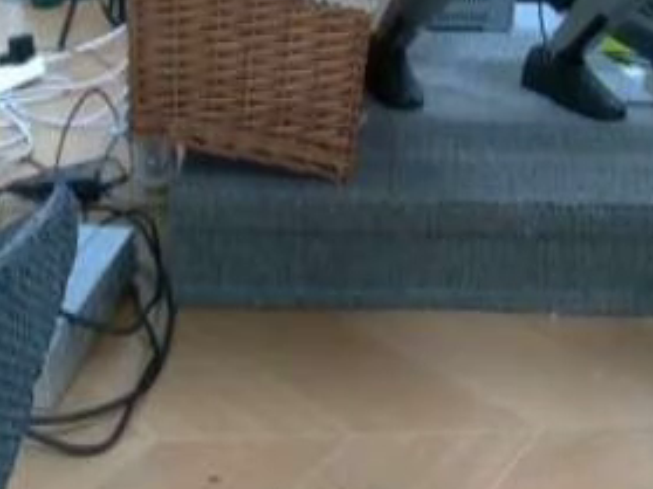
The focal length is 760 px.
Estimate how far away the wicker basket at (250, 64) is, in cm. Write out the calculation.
Physical span ≈ 28.8 cm
Edge pixels: (128, 39), (362, 88)
Apparent span = √((362 − 128)² + (88 − 39)²) = 239 px
Distance from the camera = focal length × physical span / apparent span = 760 × 28.8 / 239 = 91.6 cm
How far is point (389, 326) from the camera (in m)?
0.927
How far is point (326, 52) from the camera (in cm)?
91.3
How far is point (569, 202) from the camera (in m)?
0.929
